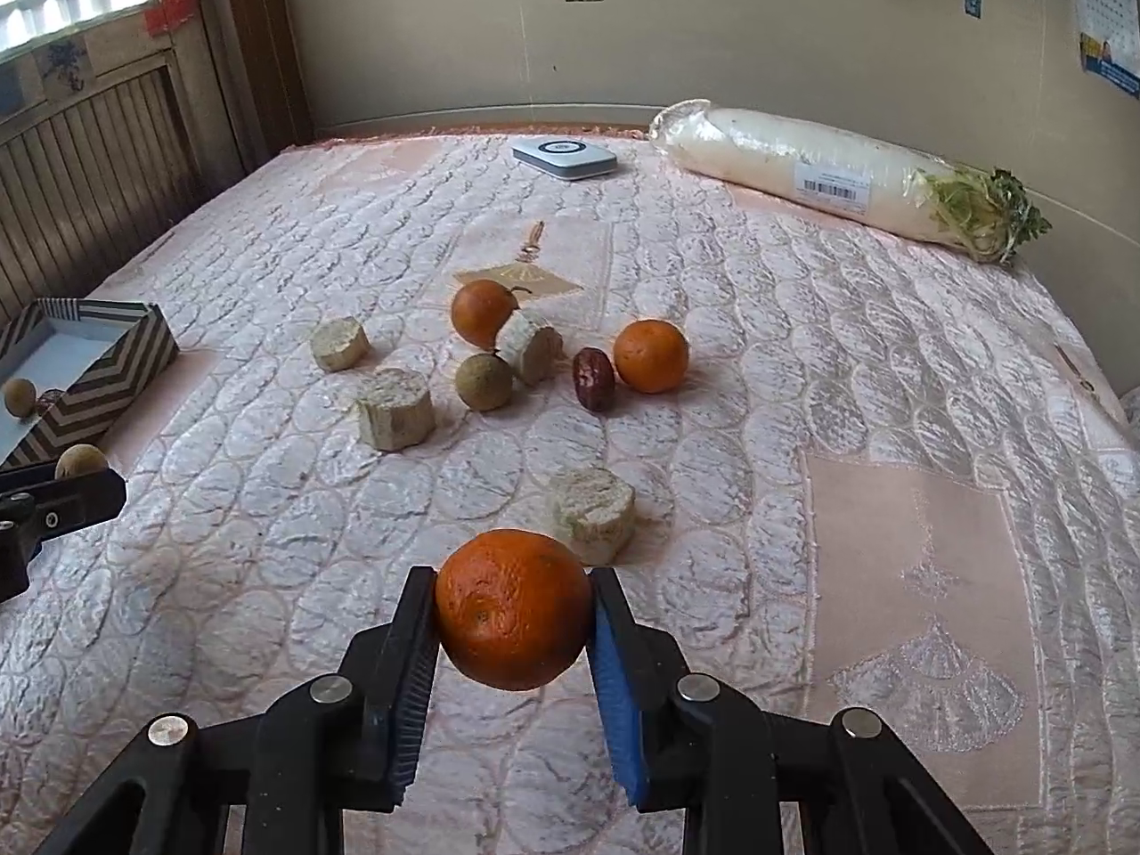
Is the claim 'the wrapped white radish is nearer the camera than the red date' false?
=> yes
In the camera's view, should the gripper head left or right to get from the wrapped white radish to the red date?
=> left
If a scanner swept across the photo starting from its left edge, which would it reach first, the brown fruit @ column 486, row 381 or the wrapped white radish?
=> the brown fruit
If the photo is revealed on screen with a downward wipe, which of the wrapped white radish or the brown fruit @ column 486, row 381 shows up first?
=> the wrapped white radish
